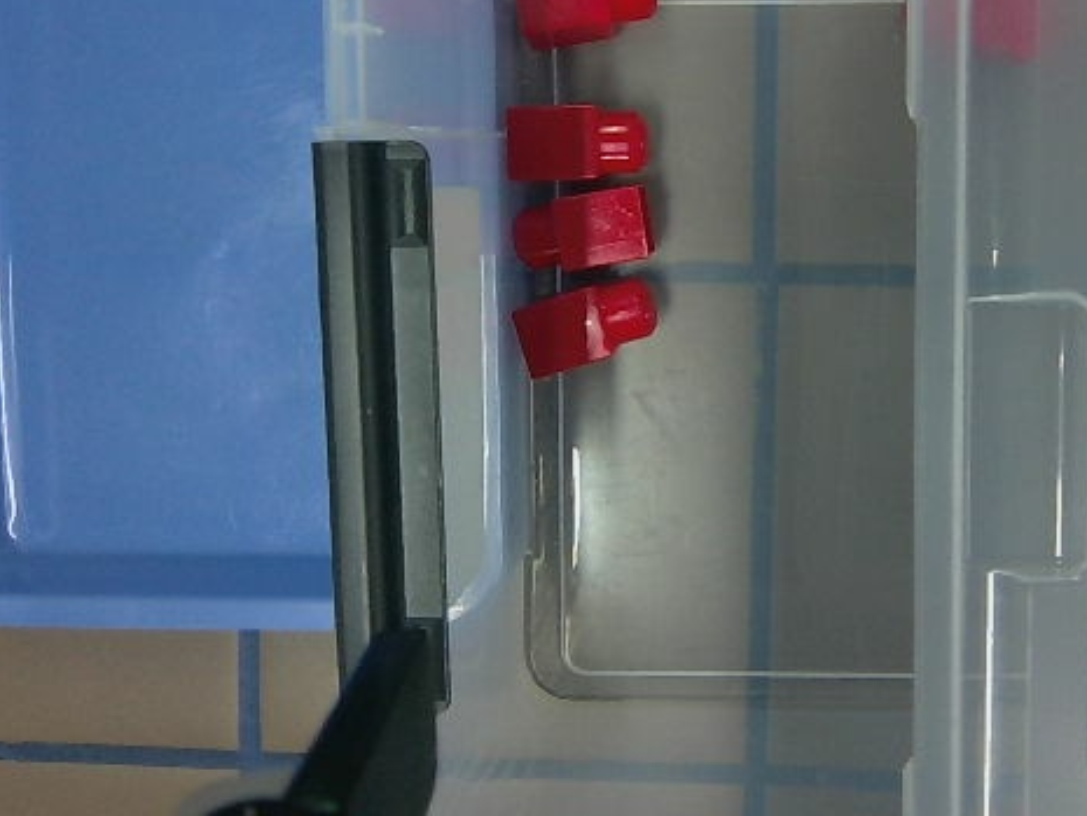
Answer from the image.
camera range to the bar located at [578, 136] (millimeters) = 442
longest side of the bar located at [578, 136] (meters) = 0.06
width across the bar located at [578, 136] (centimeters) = 3
